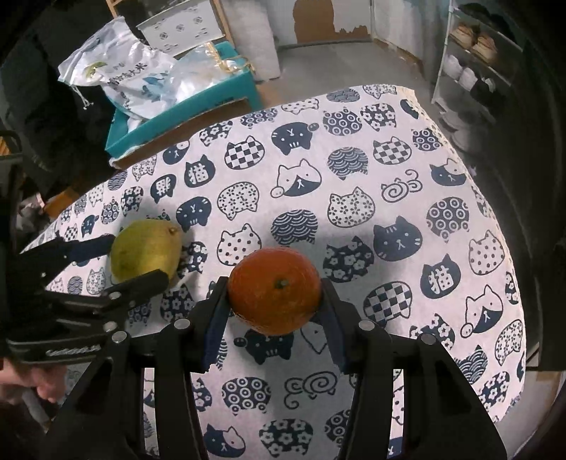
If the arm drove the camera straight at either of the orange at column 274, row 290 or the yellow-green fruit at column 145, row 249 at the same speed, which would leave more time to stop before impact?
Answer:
the yellow-green fruit
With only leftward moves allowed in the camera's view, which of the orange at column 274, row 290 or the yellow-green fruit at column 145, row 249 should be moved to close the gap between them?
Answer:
the orange
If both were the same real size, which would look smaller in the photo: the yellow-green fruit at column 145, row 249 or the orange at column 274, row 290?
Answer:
the yellow-green fruit
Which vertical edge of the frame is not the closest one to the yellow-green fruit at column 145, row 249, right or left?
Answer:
right
